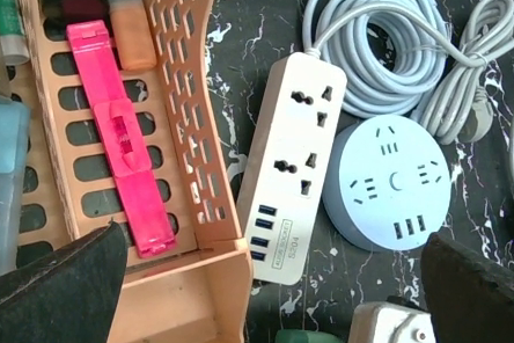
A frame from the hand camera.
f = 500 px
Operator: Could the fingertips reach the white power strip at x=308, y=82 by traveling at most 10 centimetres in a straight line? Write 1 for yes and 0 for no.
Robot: 0
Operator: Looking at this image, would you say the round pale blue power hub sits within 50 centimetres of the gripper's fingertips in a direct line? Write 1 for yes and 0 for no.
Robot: 1
